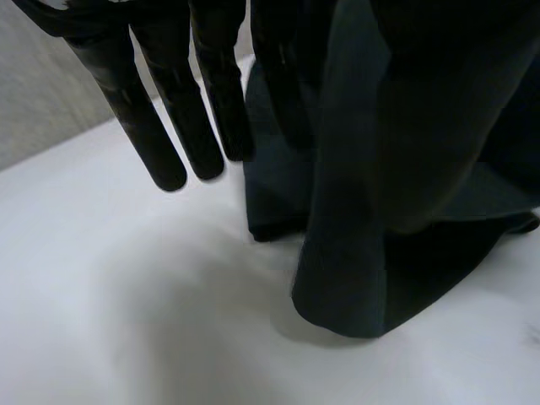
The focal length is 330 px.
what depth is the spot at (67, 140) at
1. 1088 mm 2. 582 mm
2. 582 mm
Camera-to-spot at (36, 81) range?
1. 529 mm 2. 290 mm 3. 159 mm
1. 529 mm
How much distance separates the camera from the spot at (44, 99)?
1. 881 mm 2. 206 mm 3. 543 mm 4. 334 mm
3. 543 mm
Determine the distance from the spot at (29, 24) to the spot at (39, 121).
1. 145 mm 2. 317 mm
1. 145 mm
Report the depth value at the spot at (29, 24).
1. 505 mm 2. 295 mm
1. 505 mm
